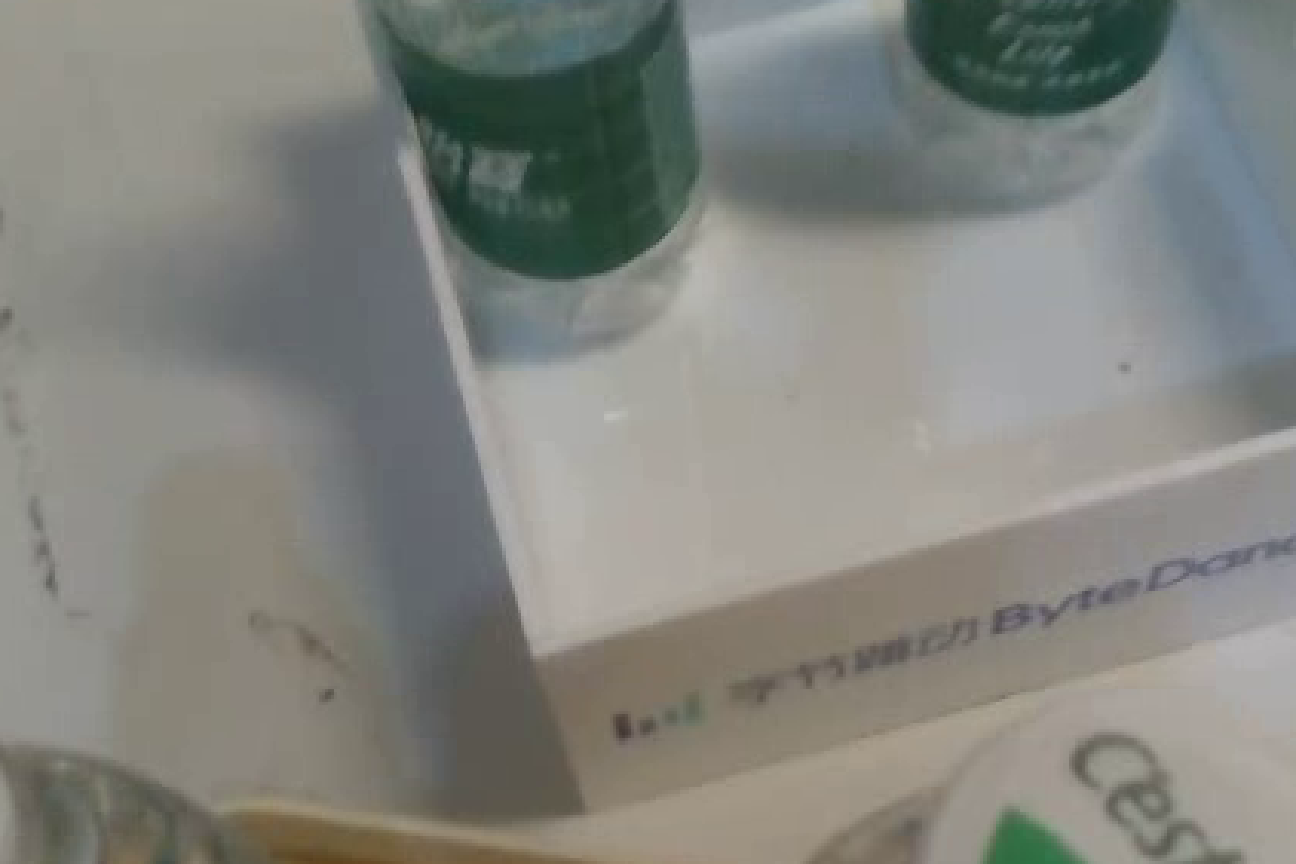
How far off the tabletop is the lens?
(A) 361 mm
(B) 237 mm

A

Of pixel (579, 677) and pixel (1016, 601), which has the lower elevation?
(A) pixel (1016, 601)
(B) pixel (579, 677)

A

